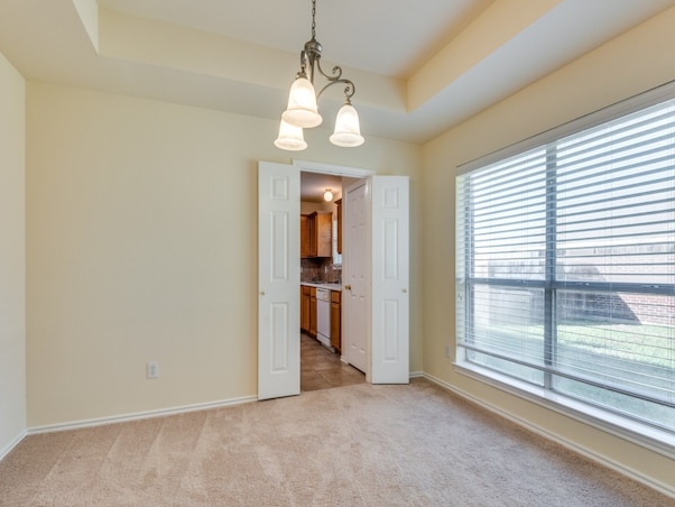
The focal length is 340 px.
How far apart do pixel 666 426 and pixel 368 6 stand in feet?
9.82

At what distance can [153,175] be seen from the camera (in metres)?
2.79

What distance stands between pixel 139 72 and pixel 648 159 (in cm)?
323

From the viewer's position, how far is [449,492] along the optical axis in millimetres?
1792

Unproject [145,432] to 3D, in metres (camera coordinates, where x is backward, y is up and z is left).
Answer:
(-2.48, -1.29, 1.39)

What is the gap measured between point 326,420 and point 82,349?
6.31 feet

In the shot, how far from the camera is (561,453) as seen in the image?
2.15 meters

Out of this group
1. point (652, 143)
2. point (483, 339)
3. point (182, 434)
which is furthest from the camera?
point (483, 339)

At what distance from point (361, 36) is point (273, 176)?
1315mm

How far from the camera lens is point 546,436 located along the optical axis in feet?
7.69

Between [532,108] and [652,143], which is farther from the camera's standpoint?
[532,108]

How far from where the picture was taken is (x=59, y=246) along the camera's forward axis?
2.54 metres

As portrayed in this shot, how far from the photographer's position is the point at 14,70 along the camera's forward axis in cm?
233

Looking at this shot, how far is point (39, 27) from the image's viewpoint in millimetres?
1957

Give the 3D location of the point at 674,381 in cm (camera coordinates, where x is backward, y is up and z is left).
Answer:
(-177, -68, -177)

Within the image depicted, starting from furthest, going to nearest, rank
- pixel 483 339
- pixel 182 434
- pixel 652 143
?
pixel 483 339
pixel 182 434
pixel 652 143

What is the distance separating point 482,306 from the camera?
3.06 metres

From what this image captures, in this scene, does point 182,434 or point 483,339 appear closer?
point 182,434

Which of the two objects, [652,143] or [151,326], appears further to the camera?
[151,326]

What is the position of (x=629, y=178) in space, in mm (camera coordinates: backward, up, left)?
(-1962, 432, -1697)

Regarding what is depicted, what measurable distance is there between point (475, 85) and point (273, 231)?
2.02 m

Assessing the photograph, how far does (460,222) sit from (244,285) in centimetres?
212

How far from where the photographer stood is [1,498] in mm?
1770
